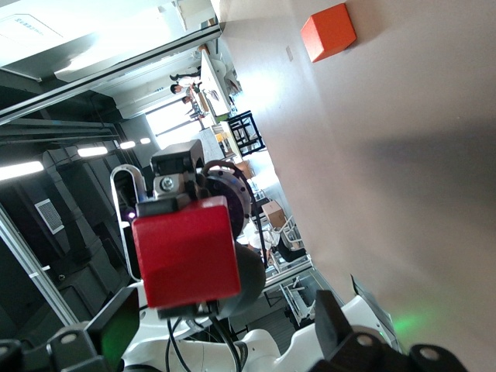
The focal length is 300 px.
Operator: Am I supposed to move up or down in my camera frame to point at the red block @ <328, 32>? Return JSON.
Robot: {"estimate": "up"}
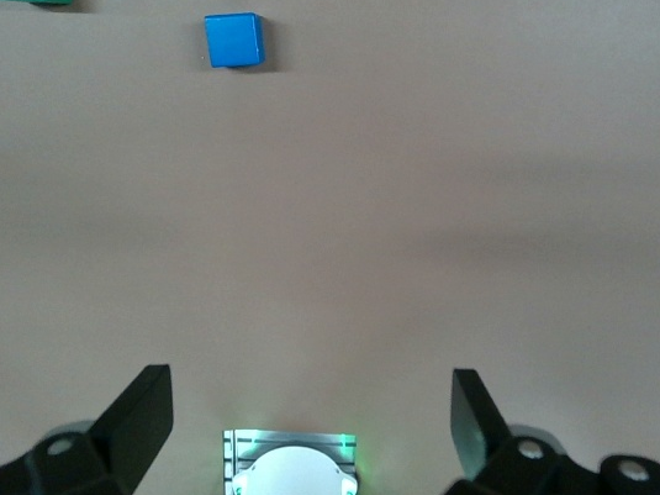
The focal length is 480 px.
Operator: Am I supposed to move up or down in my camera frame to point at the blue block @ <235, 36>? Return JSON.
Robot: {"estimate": "up"}
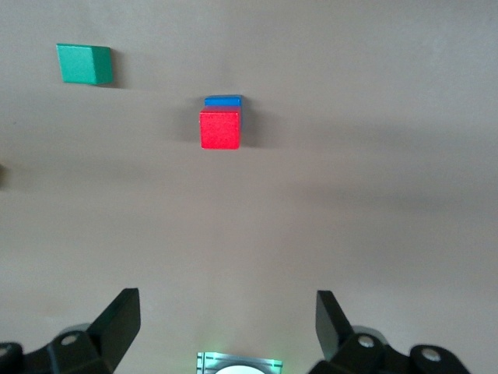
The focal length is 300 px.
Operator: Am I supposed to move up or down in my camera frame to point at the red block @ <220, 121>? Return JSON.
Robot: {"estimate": "up"}
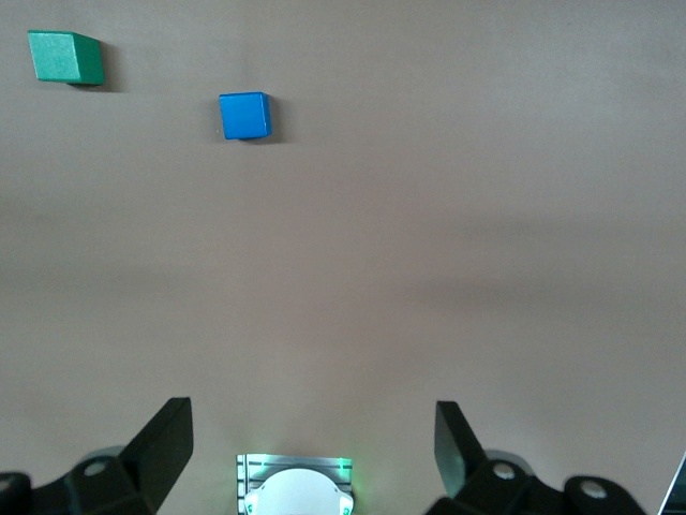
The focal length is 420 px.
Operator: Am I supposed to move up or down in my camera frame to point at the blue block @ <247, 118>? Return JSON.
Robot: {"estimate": "up"}
